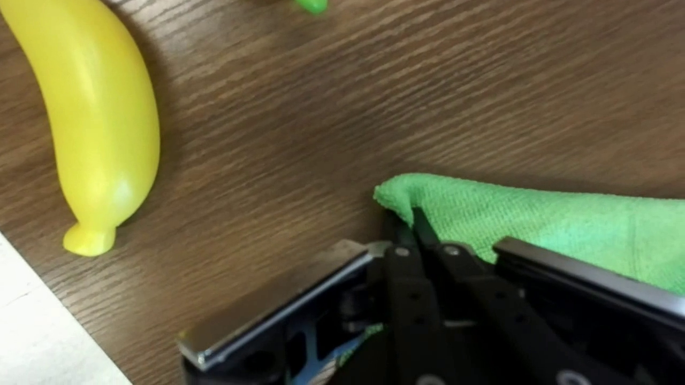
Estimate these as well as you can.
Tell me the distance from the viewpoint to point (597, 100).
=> 17.5 cm
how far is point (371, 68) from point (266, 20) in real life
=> 4.4 cm
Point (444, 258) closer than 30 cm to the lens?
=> yes
